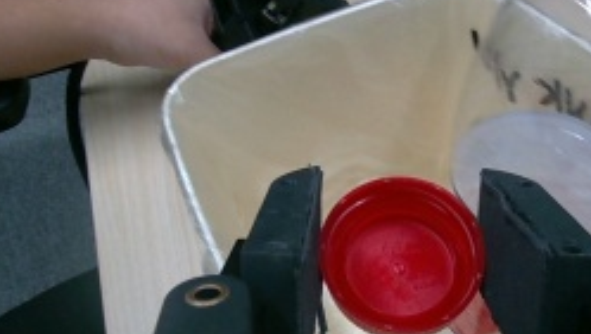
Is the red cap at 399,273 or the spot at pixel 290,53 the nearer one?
The red cap at 399,273 is nearer the lens.
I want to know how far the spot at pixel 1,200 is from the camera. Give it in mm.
Roughly 1268 mm.
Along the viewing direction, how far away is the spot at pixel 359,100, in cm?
I'd estimate 26 cm.
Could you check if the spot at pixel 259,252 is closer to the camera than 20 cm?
yes
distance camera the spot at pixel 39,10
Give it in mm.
Roughly 353 mm.
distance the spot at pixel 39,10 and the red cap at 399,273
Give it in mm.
approx 340 mm
